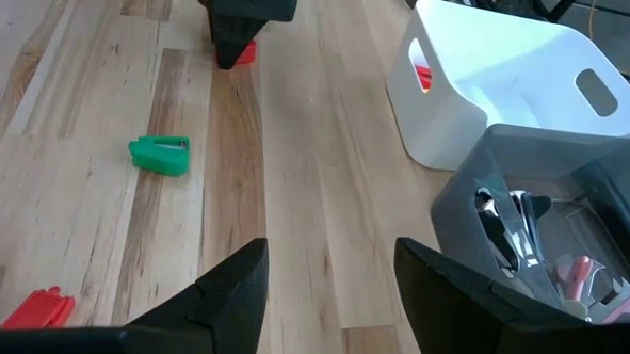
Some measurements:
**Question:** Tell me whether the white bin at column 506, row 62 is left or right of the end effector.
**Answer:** Horizontally, the white bin is offset from the gripper to the right.

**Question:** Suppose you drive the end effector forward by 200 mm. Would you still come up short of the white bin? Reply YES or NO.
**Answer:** YES

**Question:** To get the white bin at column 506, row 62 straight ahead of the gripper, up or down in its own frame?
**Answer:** For pointing at the white bin at column 506, row 62, the required vertical shift in the gripper's frame is up.

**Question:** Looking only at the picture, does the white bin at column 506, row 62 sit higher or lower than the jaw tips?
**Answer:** The white bin at column 506, row 62 is higher in the picture.

